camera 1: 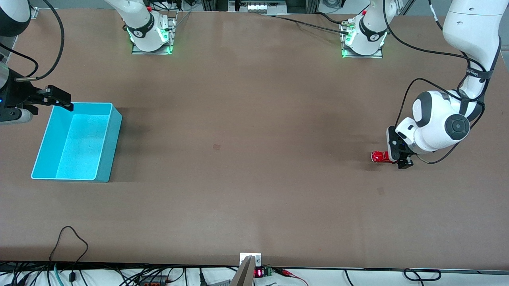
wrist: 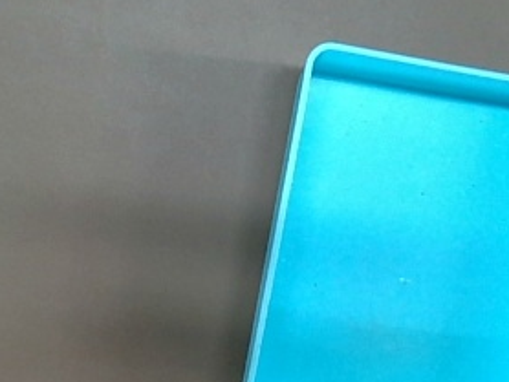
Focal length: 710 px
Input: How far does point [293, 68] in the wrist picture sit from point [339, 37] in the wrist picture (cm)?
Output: 4.1
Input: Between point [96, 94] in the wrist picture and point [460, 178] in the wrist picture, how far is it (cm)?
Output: 28.7
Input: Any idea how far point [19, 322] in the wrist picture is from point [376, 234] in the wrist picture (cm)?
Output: 29.2
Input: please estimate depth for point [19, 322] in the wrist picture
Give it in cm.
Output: 55.0
